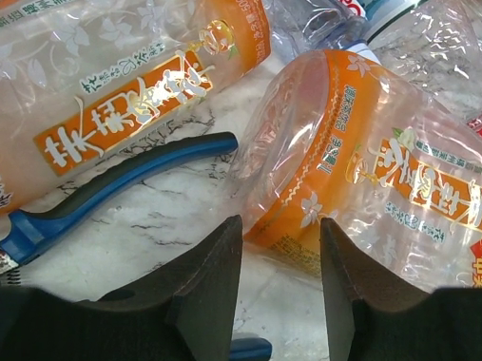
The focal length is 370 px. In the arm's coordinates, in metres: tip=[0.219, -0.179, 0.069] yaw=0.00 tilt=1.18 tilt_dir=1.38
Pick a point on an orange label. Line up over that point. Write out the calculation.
Orange label: pixel (82, 139)
Where the gripper would land: (281, 226)
Offset right in the image: about -0.077 m
Offset up in the image: about 0.034 m
Image right, in the arm's axes = (cos(yaw), sin(yaw)) = (cos(0.00), sin(0.00)) = (1.000, 0.000)
Image up, in the arm's axes = (-sin(yaw), cos(yaw)) = (0.000, 1.000)
Move = offset right * image right + offset up * image up = -0.077 * (1.000, 0.000) + 0.034 * (0.000, 1.000) = (-0.077, 0.034) m
Target = tip + move = (0.219, -0.179) + (-0.077, 0.034) = (0.142, -0.145) m
Distance to move = sqrt((-0.077)^2 + 0.034^2) = 0.084 m
Already lined up (within 0.02 m)? 0.084 >= 0.02, so no
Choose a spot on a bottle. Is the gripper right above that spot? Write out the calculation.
Bottle: pixel (420, 34)
Where the gripper would land: (281, 226)
Offset right in the image: about 0.096 m
Offset up in the image: about 0.125 m
Image right, in the arm's axes = (cos(yaw), sin(yaw)) = (cos(0.00), sin(0.00)) = (1.000, 0.000)
Image up, in the arm's axes = (-sin(yaw), cos(yaw)) = (0.000, 1.000)
Move = offset right * image right + offset up * image up = 0.096 * (1.000, 0.000) + 0.125 * (0.000, 1.000) = (0.096, 0.125) m
Target = tip + move = (0.219, -0.179) + (0.096, 0.125) = (0.315, -0.054) m
Distance to move = sqrt(0.096^2 + 0.125^2) = 0.158 m
Lined up (within 0.02 m)? 0.158 >= 0.02, so no
